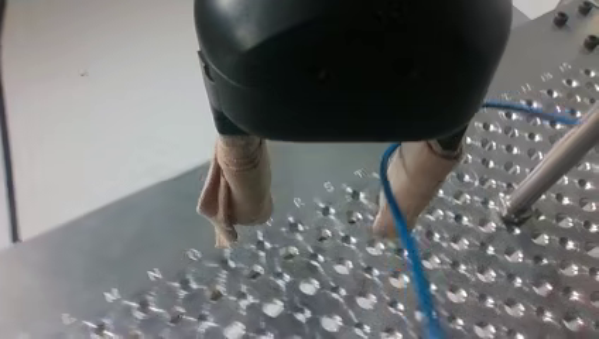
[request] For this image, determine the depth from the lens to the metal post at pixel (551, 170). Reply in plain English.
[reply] It's roughly 202 mm from the lens.
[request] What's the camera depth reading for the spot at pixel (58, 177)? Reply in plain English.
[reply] 241 mm.
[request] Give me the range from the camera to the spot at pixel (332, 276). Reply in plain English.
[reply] Around 214 mm.
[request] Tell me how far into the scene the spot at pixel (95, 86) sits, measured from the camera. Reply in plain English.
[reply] Approximately 275 mm.
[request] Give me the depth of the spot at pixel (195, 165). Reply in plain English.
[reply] It's 245 mm away.
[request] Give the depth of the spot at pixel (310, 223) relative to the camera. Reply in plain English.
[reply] 229 mm, roughly.
